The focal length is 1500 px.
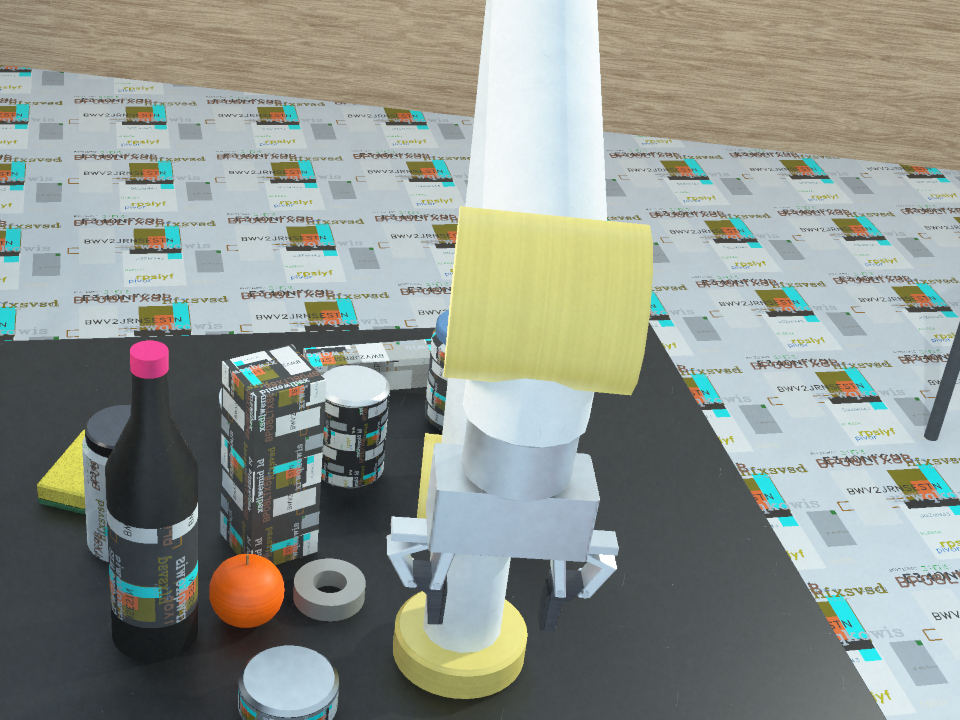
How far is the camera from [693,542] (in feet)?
5.056

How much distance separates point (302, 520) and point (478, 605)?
0.748 feet

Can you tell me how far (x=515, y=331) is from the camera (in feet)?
2.461

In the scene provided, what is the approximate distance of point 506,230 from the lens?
0.758 meters

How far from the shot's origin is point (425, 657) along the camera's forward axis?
4.300 feet

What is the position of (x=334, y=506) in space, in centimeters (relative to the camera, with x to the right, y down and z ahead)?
(-14.9, 15.0, 153.3)

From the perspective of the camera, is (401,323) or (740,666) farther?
(401,323)

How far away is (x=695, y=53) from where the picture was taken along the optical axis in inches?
158.25

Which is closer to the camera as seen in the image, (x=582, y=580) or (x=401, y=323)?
(x=582, y=580)

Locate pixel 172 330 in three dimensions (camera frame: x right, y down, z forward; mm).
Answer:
(-628, -60, 3064)

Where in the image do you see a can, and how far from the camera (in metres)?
(354, 426), 1.514 metres

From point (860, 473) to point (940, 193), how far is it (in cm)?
141.8

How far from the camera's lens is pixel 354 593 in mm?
1396

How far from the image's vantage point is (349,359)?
1.693 metres

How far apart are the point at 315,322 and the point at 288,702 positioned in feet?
6.365

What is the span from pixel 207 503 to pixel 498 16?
729 mm

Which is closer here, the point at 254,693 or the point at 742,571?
the point at 254,693

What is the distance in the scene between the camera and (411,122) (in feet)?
13.362
